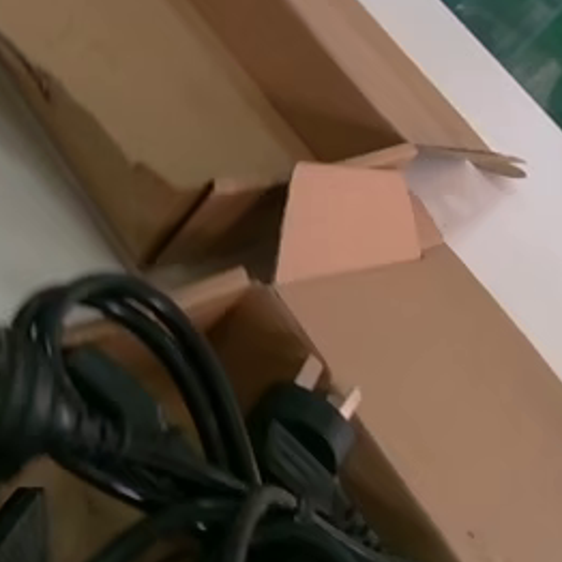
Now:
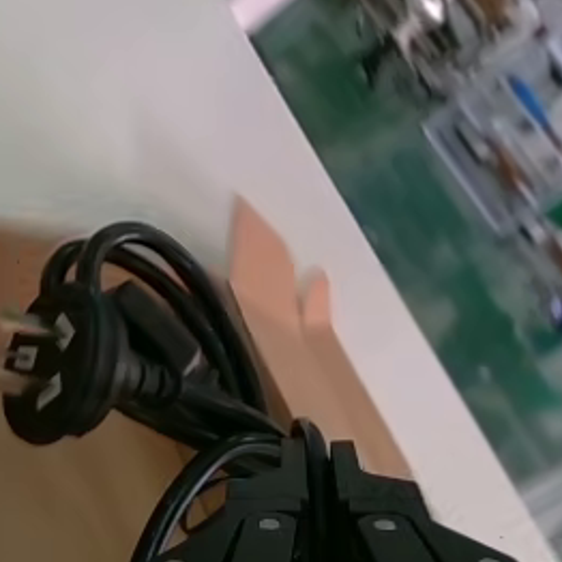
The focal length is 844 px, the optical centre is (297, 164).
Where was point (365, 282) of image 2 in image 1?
out of view
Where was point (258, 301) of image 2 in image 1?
out of view
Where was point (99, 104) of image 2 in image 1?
out of view
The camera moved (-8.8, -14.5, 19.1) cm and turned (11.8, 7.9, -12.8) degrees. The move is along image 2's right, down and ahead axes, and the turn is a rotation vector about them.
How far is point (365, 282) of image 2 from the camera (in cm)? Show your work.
In image 1: out of view, so can't triangulate
Estimated depth ≈ 70.8 cm
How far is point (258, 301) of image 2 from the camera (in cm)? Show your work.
In image 1: out of view, so can't triangulate
Estimated depth ≈ 39.8 cm
